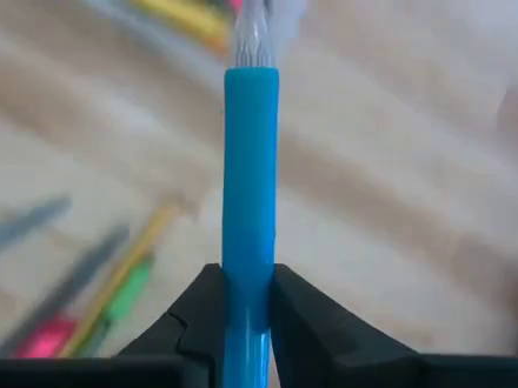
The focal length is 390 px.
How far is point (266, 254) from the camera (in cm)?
9.7
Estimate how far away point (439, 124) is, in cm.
29.3
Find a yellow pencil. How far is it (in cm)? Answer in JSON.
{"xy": [166, 212], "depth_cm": 24.0}
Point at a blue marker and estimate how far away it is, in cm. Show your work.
Position in the image: (250, 81)
Opposite edges: (222, 211), (274, 212)
Apparent size = sqrt((274 - 222)^2 + (212 - 211)^2) = 52 px
Real size ≈ 1.3 cm
Depth = focal length * real size / apparent size = 390 * 1.3 / 52 = 9.8 cm
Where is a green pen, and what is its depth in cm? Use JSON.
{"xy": [119, 306], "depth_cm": 22.4}
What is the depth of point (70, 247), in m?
0.226
